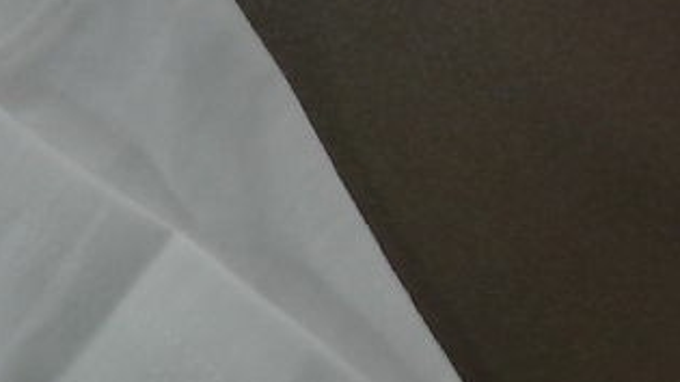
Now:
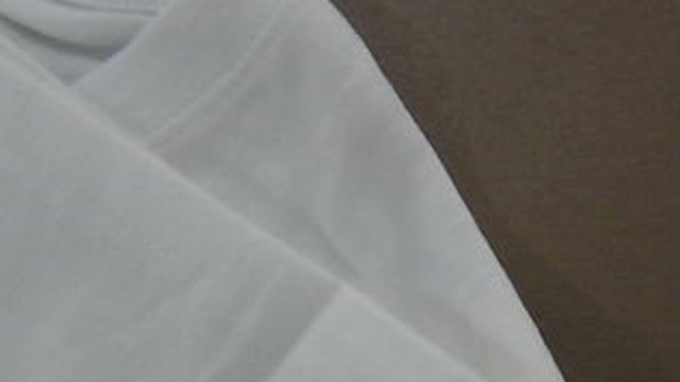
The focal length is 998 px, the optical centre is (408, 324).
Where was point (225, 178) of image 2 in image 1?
[52, 108]
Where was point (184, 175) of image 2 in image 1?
[7, 106]
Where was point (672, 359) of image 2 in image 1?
[548, 320]
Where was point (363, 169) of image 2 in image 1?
[206, 98]
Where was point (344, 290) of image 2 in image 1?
[176, 238]
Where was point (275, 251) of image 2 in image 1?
[104, 193]
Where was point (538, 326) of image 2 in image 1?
[397, 281]
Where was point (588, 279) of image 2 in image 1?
[455, 226]
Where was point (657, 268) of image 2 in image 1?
[534, 214]
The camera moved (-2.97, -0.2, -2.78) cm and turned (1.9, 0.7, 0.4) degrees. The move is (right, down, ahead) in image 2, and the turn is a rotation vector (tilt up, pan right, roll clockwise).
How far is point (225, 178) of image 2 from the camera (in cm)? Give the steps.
In image 1: (52, 108)
Lens distortion: small
Without the rotation = (52, 108) rotated by (-1.9, -0.7, -0.4) degrees = (39, 144)
Shift in x = 39 - 225 = -186 px
Pixels from centre = 39 - 408 = -369 px
Depth = (focal length * move right - pixels from centre * move ahead) / shift = (998 * (-2.97) - (-369) * (-2.78)) / (-186) = (-2964.06 - 1025.82) / (-186) = -3989.88 / (-186) = 21.5 cm
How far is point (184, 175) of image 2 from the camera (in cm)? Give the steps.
In image 1: (7, 106)
Lens distortion: small
Without the rotation = (7, 106) rotated by (-1.9, -0.7, -0.4) degrees = (-6, 142)
Shift in x = -6 - 184 = -190 px
Pixels from centre = -6 - 408 = -414 px
Depth = (focal length * move right - pixels from centre * move ahead) / shift = (998 * (-2.97) - (-414) * (-2.78)) / (-190) = (-2964.06 - 1150.92) / (-190) = -4114.98 / (-190) = 21.7 cm
